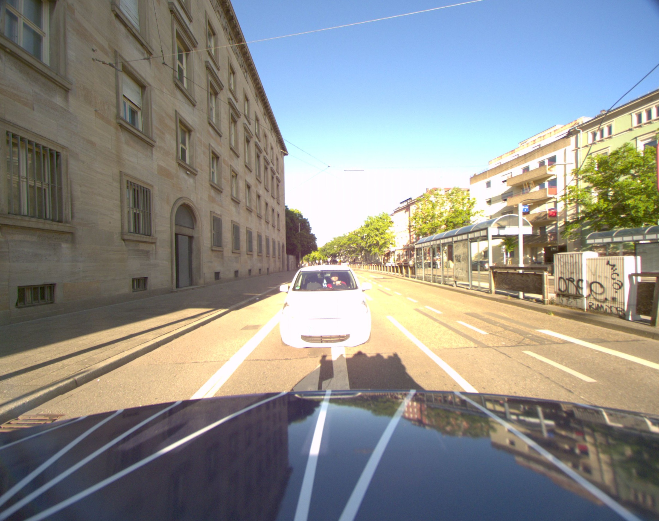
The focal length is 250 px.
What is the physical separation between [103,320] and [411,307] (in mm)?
9223

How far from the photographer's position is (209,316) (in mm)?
7682

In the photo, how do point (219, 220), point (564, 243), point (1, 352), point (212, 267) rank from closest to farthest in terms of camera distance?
point (1, 352)
point (212, 267)
point (219, 220)
point (564, 243)

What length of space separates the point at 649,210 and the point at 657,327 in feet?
90.5

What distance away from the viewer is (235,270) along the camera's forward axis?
19.3 m

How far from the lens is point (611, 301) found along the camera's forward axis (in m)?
5.46

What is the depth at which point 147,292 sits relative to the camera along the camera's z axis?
10.1 m

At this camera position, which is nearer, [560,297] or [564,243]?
[560,297]

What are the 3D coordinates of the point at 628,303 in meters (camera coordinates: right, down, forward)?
(6.20, 0.90, 5.18)

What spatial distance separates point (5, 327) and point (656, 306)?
13592 mm

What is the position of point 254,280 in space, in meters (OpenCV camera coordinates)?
(-6.49, 1.72, 21.27)

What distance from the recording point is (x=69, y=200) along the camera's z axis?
7.16 m

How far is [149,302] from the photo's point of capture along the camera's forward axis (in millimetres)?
9745

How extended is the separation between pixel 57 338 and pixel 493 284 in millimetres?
12701

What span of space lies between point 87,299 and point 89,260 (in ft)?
3.98

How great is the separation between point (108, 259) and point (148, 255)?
190 centimetres

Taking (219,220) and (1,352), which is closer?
(1,352)

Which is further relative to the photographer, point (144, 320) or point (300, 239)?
point (300, 239)

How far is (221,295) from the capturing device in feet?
39.6

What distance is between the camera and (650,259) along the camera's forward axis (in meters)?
13.8

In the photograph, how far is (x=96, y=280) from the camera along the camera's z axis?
25.9 feet

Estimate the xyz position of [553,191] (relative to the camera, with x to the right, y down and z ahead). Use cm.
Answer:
(2675, -818, 3012)

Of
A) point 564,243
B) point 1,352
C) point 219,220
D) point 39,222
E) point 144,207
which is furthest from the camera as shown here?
point 564,243
